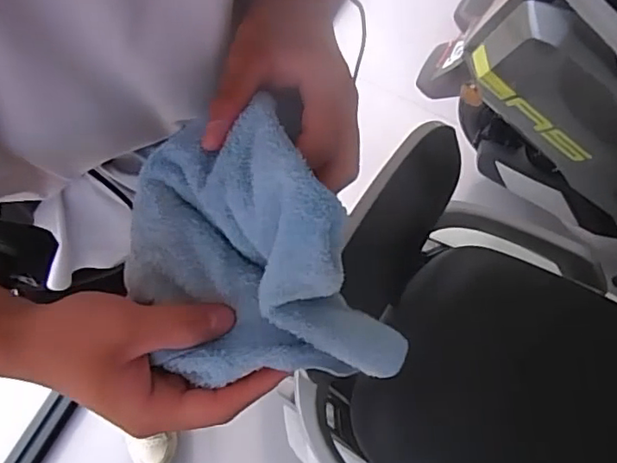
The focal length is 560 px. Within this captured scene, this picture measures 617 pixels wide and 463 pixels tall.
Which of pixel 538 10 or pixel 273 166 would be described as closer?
pixel 273 166

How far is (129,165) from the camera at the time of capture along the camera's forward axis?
0.445 m

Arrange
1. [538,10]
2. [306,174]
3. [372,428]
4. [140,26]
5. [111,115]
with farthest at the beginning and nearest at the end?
[538,10] > [372,428] > [111,115] > [140,26] > [306,174]

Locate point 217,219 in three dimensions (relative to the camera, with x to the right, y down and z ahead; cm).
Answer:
(-4.7, -0.6, 28.6)

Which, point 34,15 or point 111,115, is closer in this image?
point 34,15

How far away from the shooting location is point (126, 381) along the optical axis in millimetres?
271

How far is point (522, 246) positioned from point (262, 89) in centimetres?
45.4

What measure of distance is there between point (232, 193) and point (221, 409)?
0.107 m

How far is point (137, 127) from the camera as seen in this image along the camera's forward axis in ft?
1.247

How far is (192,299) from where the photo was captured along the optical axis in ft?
0.958

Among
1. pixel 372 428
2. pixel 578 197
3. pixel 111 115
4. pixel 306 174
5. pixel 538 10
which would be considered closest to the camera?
pixel 306 174

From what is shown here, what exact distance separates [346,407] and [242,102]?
424mm

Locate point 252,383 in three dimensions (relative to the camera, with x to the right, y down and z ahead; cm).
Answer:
(-2.8, 7.5, 27.6)

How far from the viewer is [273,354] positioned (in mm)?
274

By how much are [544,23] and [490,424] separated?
59.3 centimetres

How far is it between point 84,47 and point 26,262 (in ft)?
0.470

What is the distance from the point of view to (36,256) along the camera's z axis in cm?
35.1

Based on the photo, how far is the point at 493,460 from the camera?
56.5 centimetres

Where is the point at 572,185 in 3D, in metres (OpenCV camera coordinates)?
(0.497, -0.087, 1.050)

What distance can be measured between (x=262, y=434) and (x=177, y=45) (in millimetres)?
1079

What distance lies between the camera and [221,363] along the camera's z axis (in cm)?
27.1

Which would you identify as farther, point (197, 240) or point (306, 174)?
point (197, 240)

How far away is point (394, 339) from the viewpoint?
301 millimetres
